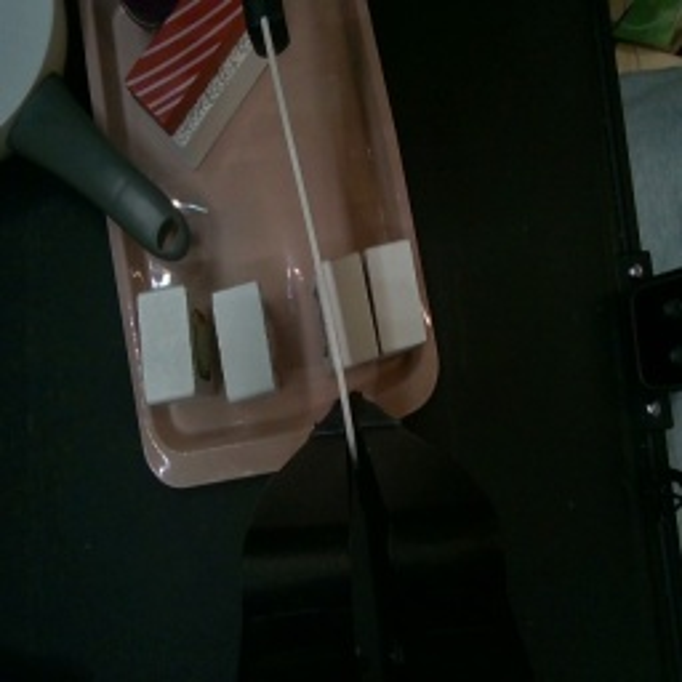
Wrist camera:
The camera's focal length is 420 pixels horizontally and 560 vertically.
1. Find the distance between the spot at pixel (499, 41) and the camera. Answer in centimetres.
24.9 cm
2. distance from camera to the spot at pixel (576, 153), in centimetres?
25.0 cm
3. How far away from the viewer does the spot at pixel (59, 331) sit, in centimetres?
21.7 cm
4. From the camera, how far is the spot at pixel (33, 326), in centimetres?
21.6 cm
5. If I drew a straight line from the spot at pixel (576, 153) to the spot at pixel (147, 504), how long would it be, in centimetres?
28.7 cm
6. I want to know how far the spot at pixel (22, 174) is from the camera. Answer in centimetres.
22.2 cm
